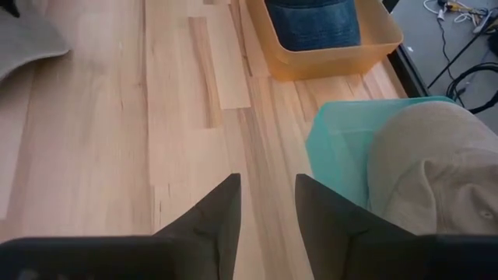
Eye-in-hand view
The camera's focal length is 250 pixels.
### How far does the TCP still need to travel forward to reach the level of the orange bin seen at (336,61)? Round it.
11 inches.

### Gripper needs to face the orange bin seen at (336,61). What's the shift across and up/down? Round it.
It needs 4 inches to the right and 1 inch up.

### Distance from the jaw tips to the teal bin seen at (348,121) along the approach axis? Round it.
Looks like 9 inches.

### Along the line the hand is pointing, how far ahead of the fingertips does the beige hat seen at (433,156) lie? Round it.
Estimated 5 inches.

### Compute the lateral displacement of the teal bin seen at (348,121) from the center of the fingertips. Round it.
My estimate is 5 inches to the right.

